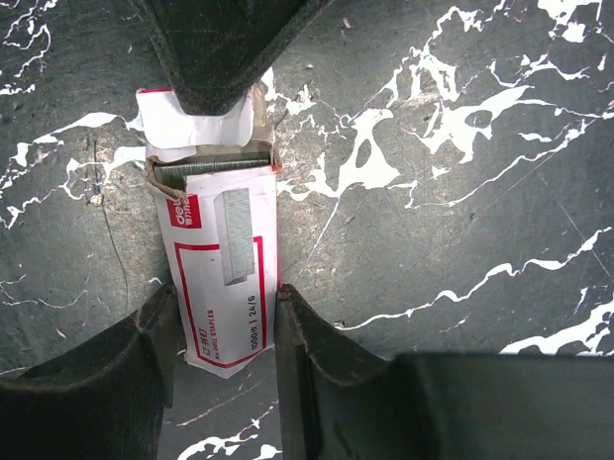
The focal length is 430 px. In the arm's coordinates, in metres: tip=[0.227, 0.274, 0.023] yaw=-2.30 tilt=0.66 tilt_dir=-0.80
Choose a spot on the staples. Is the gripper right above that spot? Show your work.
Staples: pixel (221, 267)
Going straight down, the gripper lands at: (227, 292)
Gap right in the picture ≈ -0.002 m
Gap up in the picture ≈ 0.016 m
Picture right, in the arm's axes = (cos(yaw), sin(yaw)) = (cos(-2.30), sin(-2.30)) = (-0.666, -0.746)
Picture up, in the arm's axes = (-sin(yaw), cos(yaw)) = (0.746, -0.666)
Move = gap right · picture right + gap up · picture up = -0.002 · (-0.666, -0.746) + 0.016 · (0.746, -0.666) = (0.013, -0.009) m
Target = tip + move = (0.227, 0.274) + (0.013, -0.009) = (0.240, 0.265) m
Length of the move = √(0.013² + (-0.009)²) = 0.016 m
Lined up (within 0.02 m)? 0.016 < 0.02, so yes
